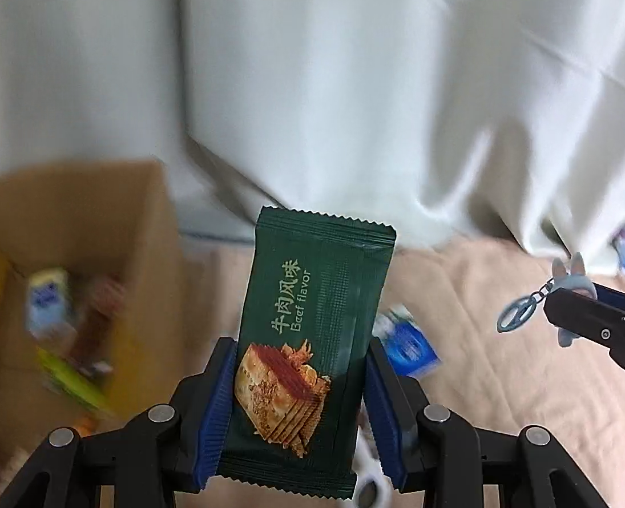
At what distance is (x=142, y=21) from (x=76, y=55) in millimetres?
49

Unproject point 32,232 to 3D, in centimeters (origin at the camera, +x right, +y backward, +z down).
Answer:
(-26.4, -25.4, -2.0)

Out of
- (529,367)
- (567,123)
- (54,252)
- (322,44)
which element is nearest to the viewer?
(322,44)

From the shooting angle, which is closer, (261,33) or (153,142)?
(261,33)

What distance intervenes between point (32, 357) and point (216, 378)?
31.0 centimetres

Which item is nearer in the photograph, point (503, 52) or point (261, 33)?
point (261, 33)

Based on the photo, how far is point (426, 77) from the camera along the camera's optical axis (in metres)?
0.279

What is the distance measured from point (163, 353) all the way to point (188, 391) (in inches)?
6.13

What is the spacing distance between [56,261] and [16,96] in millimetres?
184

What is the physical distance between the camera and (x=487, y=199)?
405 mm

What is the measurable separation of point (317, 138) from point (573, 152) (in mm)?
304

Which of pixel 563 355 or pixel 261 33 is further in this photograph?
pixel 563 355

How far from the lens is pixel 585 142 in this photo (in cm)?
29.9

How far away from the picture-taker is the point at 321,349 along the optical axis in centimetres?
9.4

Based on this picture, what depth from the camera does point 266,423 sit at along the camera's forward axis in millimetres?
90

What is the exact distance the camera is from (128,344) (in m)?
0.151

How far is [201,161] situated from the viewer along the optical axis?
0.315 m

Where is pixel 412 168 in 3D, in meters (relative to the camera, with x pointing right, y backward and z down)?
(0.112, -0.372, -0.094)

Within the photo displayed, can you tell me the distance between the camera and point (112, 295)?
0.304 meters

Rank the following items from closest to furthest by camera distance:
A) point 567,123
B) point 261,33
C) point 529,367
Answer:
point 261,33 → point 567,123 → point 529,367

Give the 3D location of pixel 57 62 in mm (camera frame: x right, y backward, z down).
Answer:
(-165, -159, -126)

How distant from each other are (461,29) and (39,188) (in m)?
0.380

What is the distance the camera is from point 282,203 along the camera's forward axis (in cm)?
34.3
